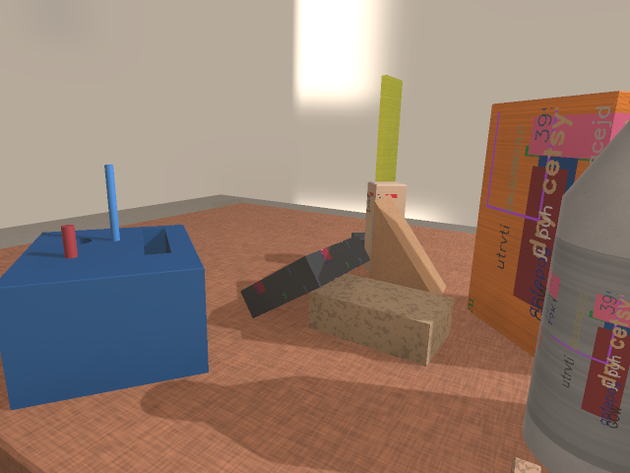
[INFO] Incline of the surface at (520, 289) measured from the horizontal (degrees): 90
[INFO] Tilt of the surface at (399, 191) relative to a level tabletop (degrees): 90
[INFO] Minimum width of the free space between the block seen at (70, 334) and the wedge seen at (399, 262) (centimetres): 16.6
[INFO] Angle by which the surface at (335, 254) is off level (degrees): 57
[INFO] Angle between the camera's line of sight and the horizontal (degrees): 14
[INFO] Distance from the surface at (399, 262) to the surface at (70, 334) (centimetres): 26.4
